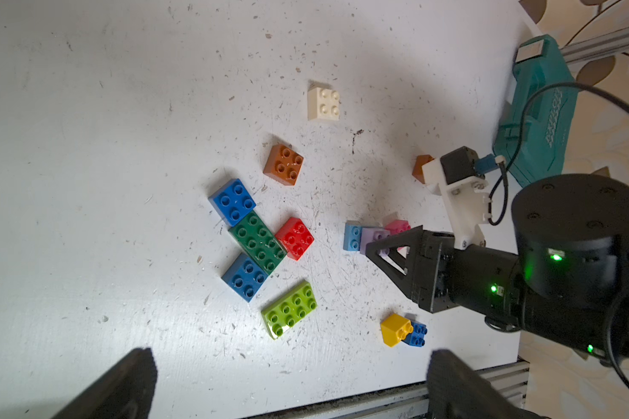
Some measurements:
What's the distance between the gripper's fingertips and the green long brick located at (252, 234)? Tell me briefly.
The gap is 198 millimetres.
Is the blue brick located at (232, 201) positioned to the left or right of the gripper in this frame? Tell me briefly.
I'd say left.
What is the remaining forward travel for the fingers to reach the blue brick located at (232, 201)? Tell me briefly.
Looks like 176 millimetres.
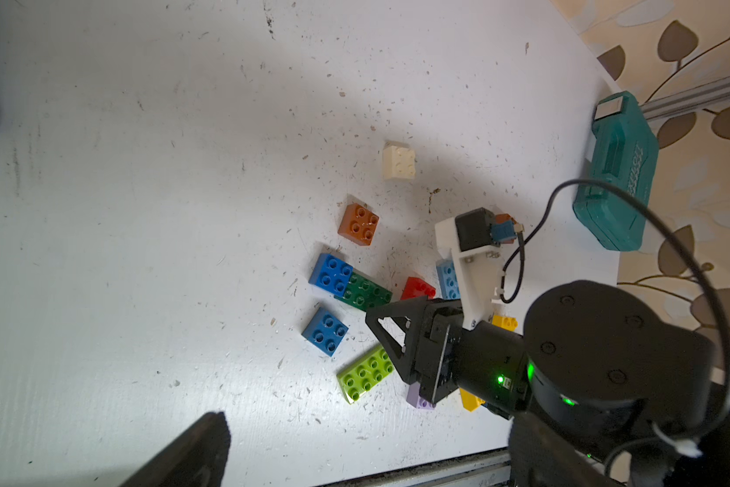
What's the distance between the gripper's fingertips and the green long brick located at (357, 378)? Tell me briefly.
The gap is 228 millimetres.
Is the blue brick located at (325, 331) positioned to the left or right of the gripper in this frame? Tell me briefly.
I'd say left.
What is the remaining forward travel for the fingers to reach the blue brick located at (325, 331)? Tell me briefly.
Looks like 167 millimetres.
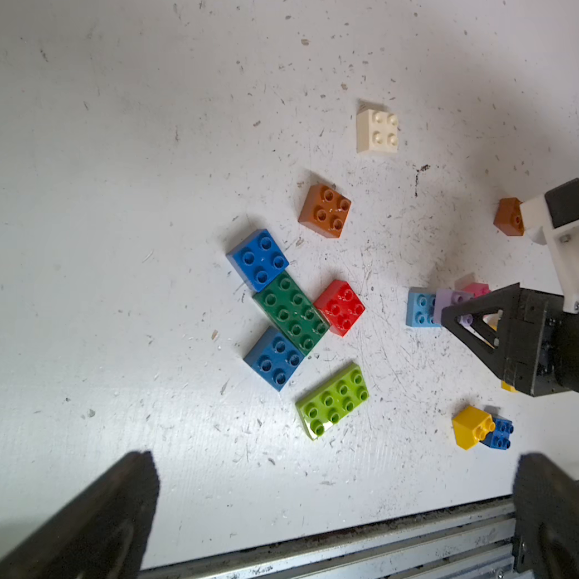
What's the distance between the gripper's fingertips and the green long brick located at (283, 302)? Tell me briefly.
The gap is 199 millimetres.
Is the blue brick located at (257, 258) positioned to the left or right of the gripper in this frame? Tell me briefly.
I'd say left.
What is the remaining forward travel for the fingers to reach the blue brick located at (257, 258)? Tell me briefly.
Looks like 177 millimetres.
